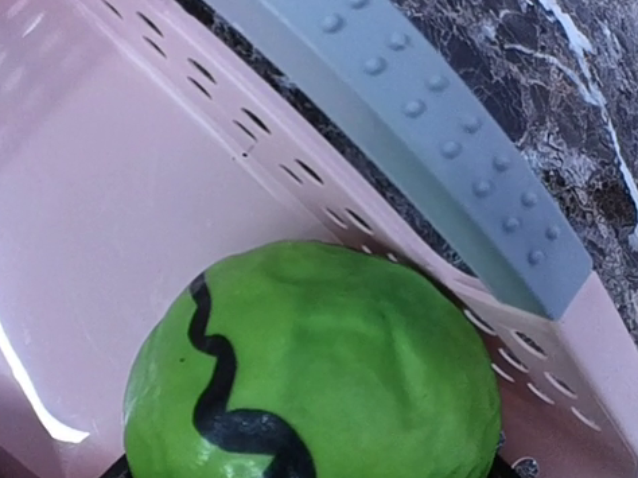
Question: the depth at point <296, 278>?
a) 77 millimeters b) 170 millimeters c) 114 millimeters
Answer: a) 77 millimeters

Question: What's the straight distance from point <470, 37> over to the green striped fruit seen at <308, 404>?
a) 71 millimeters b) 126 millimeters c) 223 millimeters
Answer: b) 126 millimeters

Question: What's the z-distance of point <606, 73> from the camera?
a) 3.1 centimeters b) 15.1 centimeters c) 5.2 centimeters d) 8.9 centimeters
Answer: b) 15.1 centimeters

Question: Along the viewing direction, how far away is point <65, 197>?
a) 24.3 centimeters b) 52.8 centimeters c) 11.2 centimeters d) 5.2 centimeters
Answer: c) 11.2 centimeters

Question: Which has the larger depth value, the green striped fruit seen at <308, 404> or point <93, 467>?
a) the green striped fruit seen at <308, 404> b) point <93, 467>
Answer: b) point <93, 467>

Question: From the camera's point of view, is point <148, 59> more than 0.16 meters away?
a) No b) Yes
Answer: a) No

